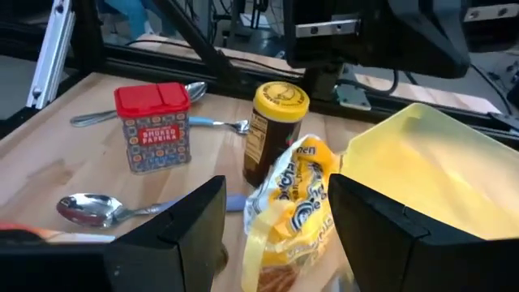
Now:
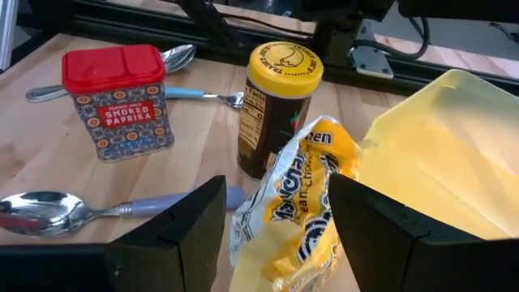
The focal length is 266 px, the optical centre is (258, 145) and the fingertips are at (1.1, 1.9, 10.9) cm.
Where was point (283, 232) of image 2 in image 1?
[282, 208]
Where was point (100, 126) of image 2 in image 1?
[138, 143]
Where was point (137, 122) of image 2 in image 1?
[165, 142]
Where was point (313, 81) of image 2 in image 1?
[302, 110]
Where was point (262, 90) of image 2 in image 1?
[264, 116]
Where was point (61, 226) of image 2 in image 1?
[111, 221]
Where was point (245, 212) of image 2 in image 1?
[254, 198]
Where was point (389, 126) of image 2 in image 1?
[363, 144]
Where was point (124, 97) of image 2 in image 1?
[159, 121]
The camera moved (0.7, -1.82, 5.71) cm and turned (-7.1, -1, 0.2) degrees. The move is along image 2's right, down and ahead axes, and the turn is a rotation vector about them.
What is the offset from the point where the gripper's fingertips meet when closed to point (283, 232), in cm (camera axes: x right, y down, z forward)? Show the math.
Same point in image 1: (282, 208)
Lens distortion: small
Without the rotation = (282, 208) rotated by (7.1, 1, -0.2) degrees = (286, 174)
Disparity in y = 174 - 232 = -58 px
Pixels from centre = 174 - 145 = 29 px
Depth = (focal length * move down - pixels from centre * move ahead) / disparity = (266 * (-1.82) - 29 * 5.71) / (-58) = (-484.12 - 165.59) / (-58) = -649.71 / (-58) = 11.2 cm
Right of the camera = (x - centre x) * depth / focal length = (283 - 258) * 11.2 / 266 = 1.1 cm
Down from the camera = (y - centre y) * depth / focal length = (232 - 145) * 11.2 / 266 = 3.7 cm
From the fingertips = (right, down, depth) - fingertips = (1.1, 3.7, 11.2) - (1.1, 1.9, 10.9) = (0.0, 1.8, 0.3) cm
If I closed now, would that point be between the fingertips? no
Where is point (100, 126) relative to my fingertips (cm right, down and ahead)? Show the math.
Same point in image 1: (138, 143)
Lens distortion: small
Without the rotation = (138, 143) rotated by (7.1, 1, -0.2) degrees = (142, 110)
Disparity in x = 142 - 100 = 42 px
Pixels from centre = 142 - 258 = -116 px
Depth = (focal length * move right - pixels from centre * move ahead) / disparity = (266 * 0.7 - (-116) * 5.71) / 42 = (186.2 - (-662.36)) / 42 = 848.56 / 42 = 20.2 cm
Right of the camera = (x - centre x) * depth / focal length = (100 - 258) * 20.2 / 266 = -12.0 cm
Down from the camera = (y - centre y) * depth / focal length = (126 - 145) * 20.2 / 266 = -1.4 cm
From the fingertips = (right, down, depth) - fingertips = (-12.0, -1.4, 20.2) - (1.1, 1.9, 10.9) = (-13.1, -3.3, 9.3) cm
If I closed now, would that point be between the fingertips? no
